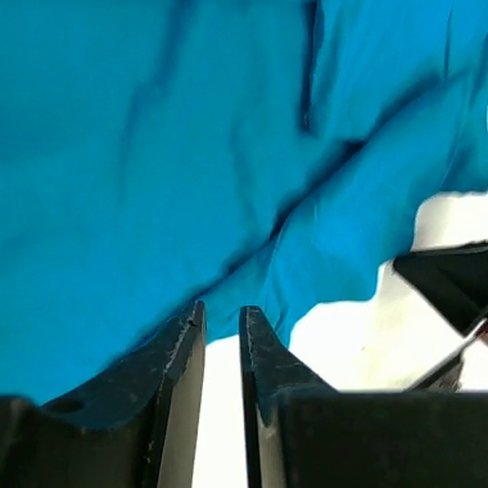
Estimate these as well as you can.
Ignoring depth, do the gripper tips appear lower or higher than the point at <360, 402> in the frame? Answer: In the frame, the gripper tips appear higher than the point at <360, 402>.
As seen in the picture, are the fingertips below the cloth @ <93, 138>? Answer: Yes.
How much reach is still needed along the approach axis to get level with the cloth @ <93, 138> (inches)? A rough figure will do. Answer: About 3 inches along the axis.
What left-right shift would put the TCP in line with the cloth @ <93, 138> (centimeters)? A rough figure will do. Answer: Maybe 6 centimeters to the left.
